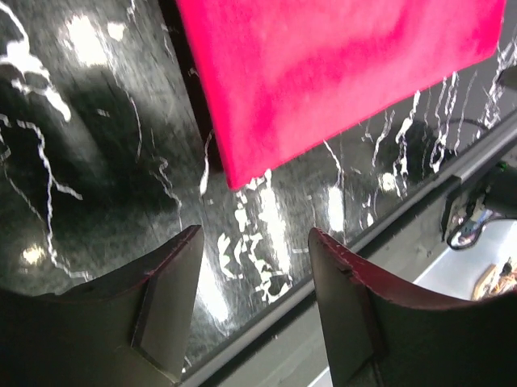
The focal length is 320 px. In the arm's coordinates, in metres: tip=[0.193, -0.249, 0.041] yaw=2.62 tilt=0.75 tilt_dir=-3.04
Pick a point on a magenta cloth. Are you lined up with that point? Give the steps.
Magenta cloth: pixel (293, 72)
Where the gripper would land if it went straight down: (220, 210)
Gap right in the picture ≈ 0.030 m
Gap up in the picture ≈ 0.070 m
Picture right, in the arm's axes = (cos(yaw), sin(yaw)) = (cos(2.62), sin(2.62)) = (-0.867, 0.498)
Picture up, in the arm's axes = (-sin(yaw), cos(yaw)) = (-0.498, -0.867)
Move = gap right × picture right + gap up × picture up = 0.030 × (-0.867, 0.498) + 0.070 × (-0.498, -0.867) = (-0.061, -0.046) m
New position = tip + move = (0.193, -0.249) + (-0.061, -0.046) = (0.132, -0.295) m
Distance to move = √((-0.061)² + (-0.046)²) = 0.076 m
Lined up (within 0.02 m)? 0.076 ≥ 0.02, so no
